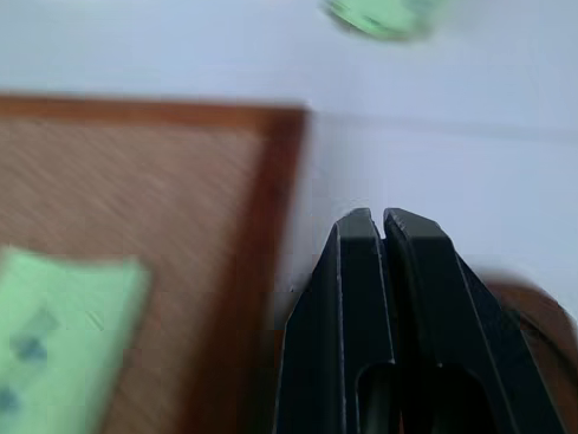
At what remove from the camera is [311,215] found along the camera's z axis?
0.20 m

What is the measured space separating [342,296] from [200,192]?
0.476 feet

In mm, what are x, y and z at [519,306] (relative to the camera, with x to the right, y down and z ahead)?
(77, 30, 154)

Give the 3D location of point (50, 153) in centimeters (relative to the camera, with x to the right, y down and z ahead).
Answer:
(-11.6, -3.1, 22.9)

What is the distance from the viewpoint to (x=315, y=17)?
31.9cm

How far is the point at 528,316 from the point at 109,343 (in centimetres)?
13.9

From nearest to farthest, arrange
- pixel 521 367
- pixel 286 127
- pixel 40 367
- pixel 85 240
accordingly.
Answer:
pixel 521 367 < pixel 40 367 < pixel 85 240 < pixel 286 127

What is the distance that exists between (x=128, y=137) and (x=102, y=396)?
13.0 centimetres

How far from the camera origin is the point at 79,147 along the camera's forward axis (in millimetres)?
230

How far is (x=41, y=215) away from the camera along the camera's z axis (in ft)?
0.66

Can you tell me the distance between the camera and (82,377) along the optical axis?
0.494 feet

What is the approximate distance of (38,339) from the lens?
160 millimetres

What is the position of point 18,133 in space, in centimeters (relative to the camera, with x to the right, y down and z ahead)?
(-13.8, -4.3, 24.0)

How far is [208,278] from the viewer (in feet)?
0.56

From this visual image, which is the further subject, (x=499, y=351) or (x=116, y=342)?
(x=116, y=342)

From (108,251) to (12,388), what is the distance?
0.06 meters

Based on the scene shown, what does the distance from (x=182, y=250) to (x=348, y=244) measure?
11.8cm

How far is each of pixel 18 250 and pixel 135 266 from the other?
0.167 ft

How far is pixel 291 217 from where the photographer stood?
194mm

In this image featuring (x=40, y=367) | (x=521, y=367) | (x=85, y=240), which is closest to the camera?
(x=521, y=367)

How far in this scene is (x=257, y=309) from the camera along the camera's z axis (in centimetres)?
16.2

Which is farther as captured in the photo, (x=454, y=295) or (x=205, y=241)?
(x=205, y=241)
